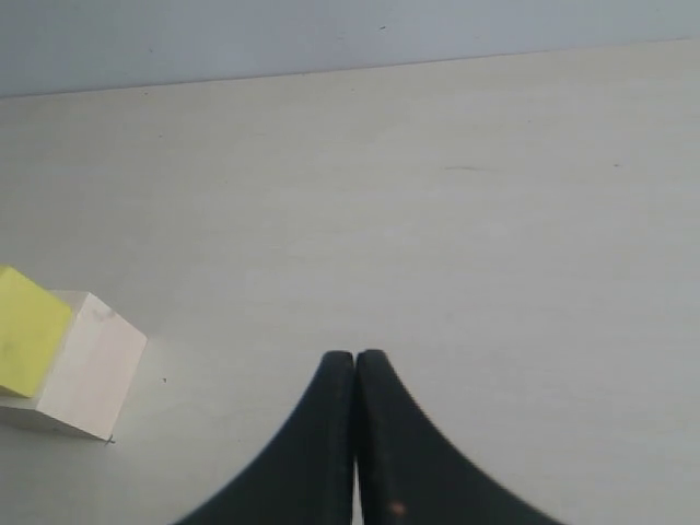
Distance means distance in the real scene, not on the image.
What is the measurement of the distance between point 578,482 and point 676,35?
40.8 centimetres

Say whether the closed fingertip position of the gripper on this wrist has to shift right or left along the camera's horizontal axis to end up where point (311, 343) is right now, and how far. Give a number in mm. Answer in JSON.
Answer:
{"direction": "left", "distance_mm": 30}

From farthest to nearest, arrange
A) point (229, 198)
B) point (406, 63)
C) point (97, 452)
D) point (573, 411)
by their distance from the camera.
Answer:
1. point (406, 63)
2. point (229, 198)
3. point (97, 452)
4. point (573, 411)

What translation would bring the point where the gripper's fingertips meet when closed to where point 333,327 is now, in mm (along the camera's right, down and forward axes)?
(-13, 32, 289)

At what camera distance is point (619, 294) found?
0.379m

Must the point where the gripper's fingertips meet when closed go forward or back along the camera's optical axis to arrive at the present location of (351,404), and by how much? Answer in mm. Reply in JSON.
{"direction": "back", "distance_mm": 25}

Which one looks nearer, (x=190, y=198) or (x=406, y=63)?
(x=190, y=198)

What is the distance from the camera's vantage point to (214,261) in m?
0.467

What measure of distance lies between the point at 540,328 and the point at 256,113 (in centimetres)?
35.5

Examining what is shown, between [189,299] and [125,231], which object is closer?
[189,299]

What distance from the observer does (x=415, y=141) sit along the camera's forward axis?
497 mm

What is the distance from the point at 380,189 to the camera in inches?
18.65

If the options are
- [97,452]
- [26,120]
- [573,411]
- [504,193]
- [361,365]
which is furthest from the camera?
[26,120]

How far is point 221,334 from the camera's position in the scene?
0.426 m

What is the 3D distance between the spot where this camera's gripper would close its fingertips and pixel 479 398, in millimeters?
263

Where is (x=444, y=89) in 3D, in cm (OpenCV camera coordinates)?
(9.4, -14.8, 52.7)

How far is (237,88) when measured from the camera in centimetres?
59.3

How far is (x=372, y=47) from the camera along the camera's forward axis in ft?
1.786

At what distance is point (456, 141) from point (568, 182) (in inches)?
4.03

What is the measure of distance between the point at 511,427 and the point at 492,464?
1.03 inches

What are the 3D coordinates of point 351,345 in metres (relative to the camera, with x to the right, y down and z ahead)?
(0.002, 0.077, 0.398)

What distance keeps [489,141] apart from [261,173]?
0.212 metres

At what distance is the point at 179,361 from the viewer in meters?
0.420

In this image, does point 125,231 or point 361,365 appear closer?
point 361,365

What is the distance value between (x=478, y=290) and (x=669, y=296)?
0.126m

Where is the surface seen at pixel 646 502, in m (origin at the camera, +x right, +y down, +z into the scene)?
(0.170, 0.149, 0.309)

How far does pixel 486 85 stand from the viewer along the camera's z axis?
0.517m
